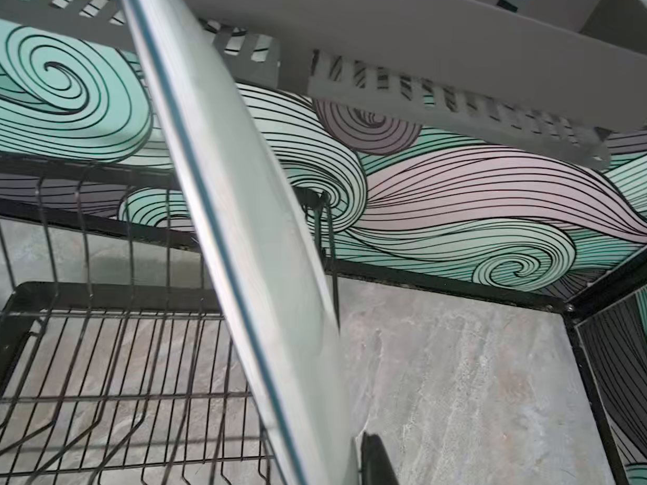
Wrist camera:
Question: From where this photo was taken, how far away is the spot at pixel (x=429, y=294)?
A: 0.771 m
B: 1.101 m
C: 0.378 m
D: 0.540 m
Answer: D

Question: If I'm looking through this camera, how far away is the spot at pixel (x=502, y=219)?
A: 0.812 m
B: 1.390 m
C: 0.475 m
D: 2.378 m
Answer: C

Question: please estimate depth for the spot at pixel (x=561, y=318)
A: 0.576 m
B: 0.882 m
C: 1.353 m
D: 0.375 m
Answer: A

Question: At what distance from the camera does the spot at pixel (x=301, y=109) appear?
A: 1.003 m
B: 1.621 m
C: 0.621 m
D: 0.384 m
Answer: D

